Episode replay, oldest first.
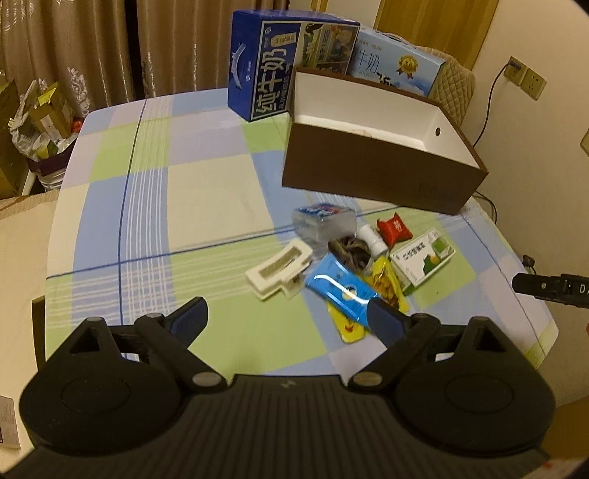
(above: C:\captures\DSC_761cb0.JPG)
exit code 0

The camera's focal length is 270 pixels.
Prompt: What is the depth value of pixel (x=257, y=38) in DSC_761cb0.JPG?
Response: From where the picture was taken, pixel (x=257, y=38) in DSC_761cb0.JPG is about 15.2 in away.

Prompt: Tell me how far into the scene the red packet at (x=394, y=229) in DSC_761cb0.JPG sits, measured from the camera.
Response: The estimated depth of the red packet at (x=394, y=229) in DSC_761cb0.JPG from the camera is 15.1 in.

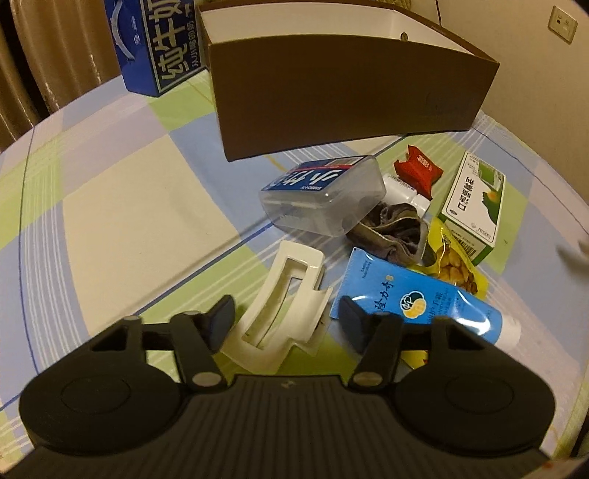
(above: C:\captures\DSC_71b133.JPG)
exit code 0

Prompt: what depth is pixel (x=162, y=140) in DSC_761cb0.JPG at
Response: Pixel (x=162, y=140) in DSC_761cb0.JPG lies at roughly 18.3 in from the camera.

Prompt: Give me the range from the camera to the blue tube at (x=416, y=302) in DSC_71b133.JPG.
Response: From where the picture was taken, the blue tube at (x=416, y=302) in DSC_71b133.JPG is about 6.3 in away.

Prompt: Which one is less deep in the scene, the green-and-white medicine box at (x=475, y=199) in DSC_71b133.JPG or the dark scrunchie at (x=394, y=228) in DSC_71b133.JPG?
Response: In the depth comparison of the green-and-white medicine box at (x=475, y=199) in DSC_71b133.JPG and the dark scrunchie at (x=394, y=228) in DSC_71b133.JPG, the closer one is the dark scrunchie.

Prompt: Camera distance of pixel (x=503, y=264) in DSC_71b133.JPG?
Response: The range from the camera to pixel (x=503, y=264) in DSC_71b133.JPG is 7.8 in.

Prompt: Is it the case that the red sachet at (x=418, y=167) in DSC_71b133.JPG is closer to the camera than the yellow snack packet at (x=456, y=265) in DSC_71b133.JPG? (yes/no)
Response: no

